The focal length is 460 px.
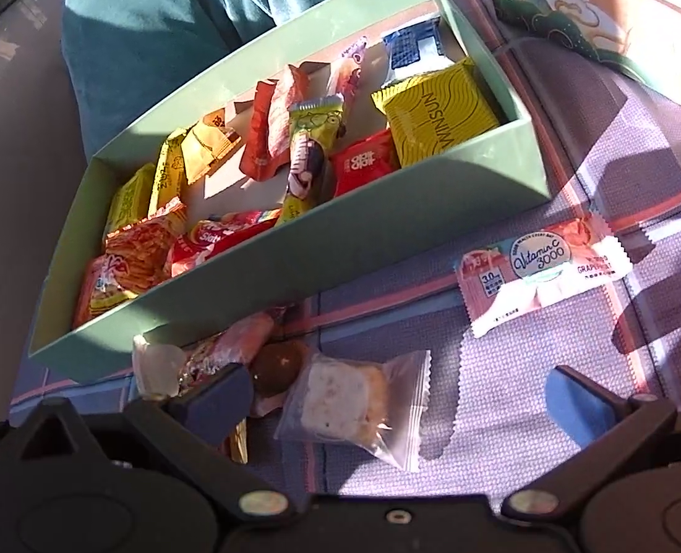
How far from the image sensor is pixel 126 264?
0.288 m

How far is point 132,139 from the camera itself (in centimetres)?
42.3

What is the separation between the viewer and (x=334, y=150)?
30.8 centimetres

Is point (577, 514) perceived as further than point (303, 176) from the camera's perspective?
No

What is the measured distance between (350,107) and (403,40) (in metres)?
0.069

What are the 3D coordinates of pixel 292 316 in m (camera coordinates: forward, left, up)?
(0.257, 0.027, -0.022)

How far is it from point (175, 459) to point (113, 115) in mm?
653

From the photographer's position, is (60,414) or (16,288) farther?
(16,288)

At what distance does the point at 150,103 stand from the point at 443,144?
483 millimetres

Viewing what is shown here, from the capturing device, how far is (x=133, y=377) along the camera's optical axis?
30.6cm

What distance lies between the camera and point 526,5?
10.20 inches

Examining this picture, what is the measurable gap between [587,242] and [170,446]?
17.8 cm

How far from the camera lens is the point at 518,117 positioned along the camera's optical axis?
0.192 m

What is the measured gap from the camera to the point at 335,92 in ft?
1.052

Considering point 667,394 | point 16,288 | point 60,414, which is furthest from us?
point 16,288

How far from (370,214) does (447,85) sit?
11.1 centimetres

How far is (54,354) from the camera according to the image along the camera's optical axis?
294 millimetres

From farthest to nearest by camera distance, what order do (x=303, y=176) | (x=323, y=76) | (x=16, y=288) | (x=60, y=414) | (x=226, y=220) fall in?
(x=16, y=288) → (x=323, y=76) → (x=226, y=220) → (x=303, y=176) → (x=60, y=414)

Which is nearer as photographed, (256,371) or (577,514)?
(577,514)

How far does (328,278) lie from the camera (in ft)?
0.799

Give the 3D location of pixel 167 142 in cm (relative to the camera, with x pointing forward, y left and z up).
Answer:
(40.9, 17.0, 12.6)

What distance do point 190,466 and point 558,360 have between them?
15.5cm

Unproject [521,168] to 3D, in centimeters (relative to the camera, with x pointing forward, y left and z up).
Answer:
(19.0, -8.0, 4.8)
